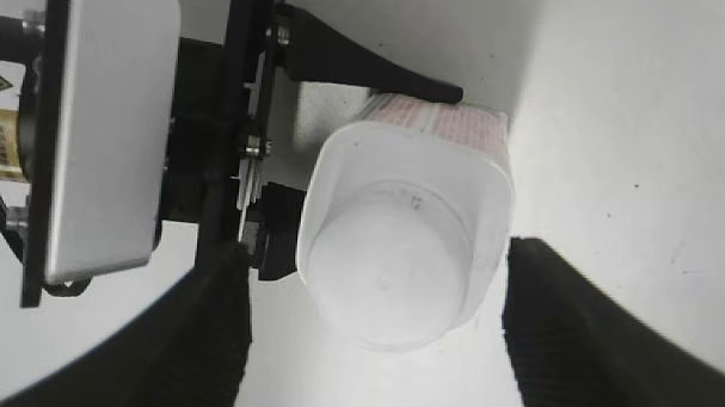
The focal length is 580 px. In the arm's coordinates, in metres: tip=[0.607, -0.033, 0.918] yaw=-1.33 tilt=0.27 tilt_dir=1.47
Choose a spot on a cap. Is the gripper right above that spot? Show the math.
Cap: at (385, 272)
Spot straight below the gripper: (393, 254)
Error right in the image ≈ -0.001 m
Error up in the image ≈ -0.005 m
Image right, in the arm's axes = (cos(yaw), sin(yaw)) = (cos(-1.33), sin(-1.33)) = (0.238, -0.971)
Image up, in the arm's axes = (-sin(yaw), cos(yaw)) = (0.971, 0.238)
Move = error right * image right + error up * image up = -0.001 * (0.238, -0.971) + (-0.005) * (0.971, 0.238) = (-0.005, 0.000) m
New position = tip + move = (0.607, -0.033) + (-0.005, 0.000) = (0.602, -0.033) m
Length of the move = sqrt((-0.005)^2 + 0.000^2) = 0.005 m
Lined up (within 0.02 m)? 0.005 < 0.02, so yes
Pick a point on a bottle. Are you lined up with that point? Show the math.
Bottle: at (478, 152)
Spot straight below the gripper: (393, 254)
Error right in the image ≈ 0.016 m
Error up in the image ≈ 0.015 m
Image right, in the arm's axes = (cos(yaw), sin(yaw)) = (cos(-1.33), sin(-1.33)) = (0.238, -0.971)
Image up, in the arm's axes = (-sin(yaw), cos(yaw)) = (0.971, 0.238)
Move = error right * image right + error up * image up = 0.016 * (0.238, -0.971) + 0.015 * (0.971, 0.238) = (0.018, -0.012) m
New position = tip + move = (0.607, -0.033) + (0.018, -0.012) = (0.625, -0.045) m
Length of the move = sqrt(0.018^2 + (-0.012)^2) = 0.022 m
Lined up (within 0.02 m)? 0.022 >= 0.02, so no
